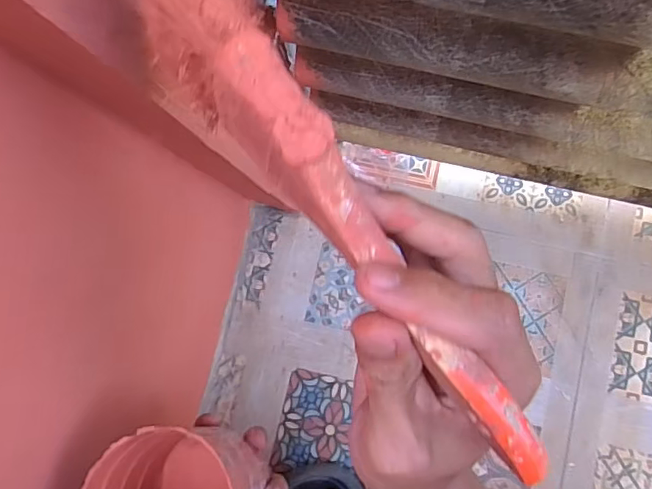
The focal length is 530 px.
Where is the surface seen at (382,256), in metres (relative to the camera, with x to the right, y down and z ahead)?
(0.019, 0.004, 0.168)

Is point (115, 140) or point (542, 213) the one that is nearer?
point (115, 140)

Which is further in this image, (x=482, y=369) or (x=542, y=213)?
(x=542, y=213)

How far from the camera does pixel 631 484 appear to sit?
542mm

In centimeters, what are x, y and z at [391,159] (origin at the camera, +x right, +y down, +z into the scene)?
(7.7, -9.9, 60.2)

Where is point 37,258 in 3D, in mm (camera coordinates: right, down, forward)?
(-135, 6, 265)

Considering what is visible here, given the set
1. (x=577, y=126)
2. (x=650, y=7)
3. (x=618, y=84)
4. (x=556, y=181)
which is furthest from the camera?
(x=556, y=181)

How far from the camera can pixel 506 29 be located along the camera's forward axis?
28.5cm

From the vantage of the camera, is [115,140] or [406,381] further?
[115,140]

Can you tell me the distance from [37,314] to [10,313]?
0.050 ft

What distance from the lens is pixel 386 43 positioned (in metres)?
0.312

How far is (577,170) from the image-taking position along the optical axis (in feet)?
1.450

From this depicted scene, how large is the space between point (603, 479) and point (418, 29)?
1.658 ft

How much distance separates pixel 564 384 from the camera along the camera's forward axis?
0.555m

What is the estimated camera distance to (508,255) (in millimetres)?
581

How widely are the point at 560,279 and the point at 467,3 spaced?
16.20 inches

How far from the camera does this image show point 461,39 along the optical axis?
0.297m

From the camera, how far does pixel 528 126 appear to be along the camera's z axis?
1.232 ft

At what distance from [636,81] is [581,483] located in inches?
17.32

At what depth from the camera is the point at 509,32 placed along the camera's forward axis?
286 millimetres

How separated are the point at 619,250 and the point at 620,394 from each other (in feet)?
0.507

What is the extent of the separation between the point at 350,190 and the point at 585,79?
0.215 meters

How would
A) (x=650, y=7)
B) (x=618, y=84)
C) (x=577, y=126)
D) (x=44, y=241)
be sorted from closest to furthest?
(x=650, y=7)
(x=44, y=241)
(x=618, y=84)
(x=577, y=126)
